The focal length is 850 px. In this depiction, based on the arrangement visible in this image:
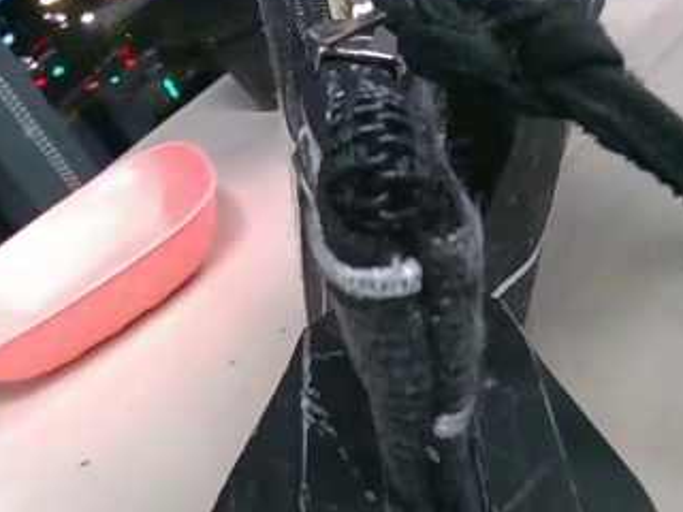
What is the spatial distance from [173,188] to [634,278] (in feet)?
0.85

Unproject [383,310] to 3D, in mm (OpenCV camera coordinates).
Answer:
(3, 4, 59)

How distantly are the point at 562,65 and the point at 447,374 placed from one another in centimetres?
2.7

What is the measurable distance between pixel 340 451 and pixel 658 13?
1.081 ft

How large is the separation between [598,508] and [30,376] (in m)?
0.32

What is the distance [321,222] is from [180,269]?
0.970 ft

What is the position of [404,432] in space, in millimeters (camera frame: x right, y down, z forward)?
(5, 13, 62)

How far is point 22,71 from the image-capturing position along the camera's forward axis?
0.76 m

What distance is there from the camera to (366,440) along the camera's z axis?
6.7 cm

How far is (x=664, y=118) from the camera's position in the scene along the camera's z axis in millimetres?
64

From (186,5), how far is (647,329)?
1.158ft

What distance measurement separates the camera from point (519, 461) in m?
0.06

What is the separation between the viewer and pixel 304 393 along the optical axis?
7.2cm

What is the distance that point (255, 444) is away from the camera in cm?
7.0

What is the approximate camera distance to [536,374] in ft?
0.23

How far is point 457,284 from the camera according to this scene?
2.32 inches

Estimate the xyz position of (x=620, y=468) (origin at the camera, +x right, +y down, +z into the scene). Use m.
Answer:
(0.021, 0.016, 0.064)

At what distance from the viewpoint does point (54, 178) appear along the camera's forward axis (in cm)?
77.7
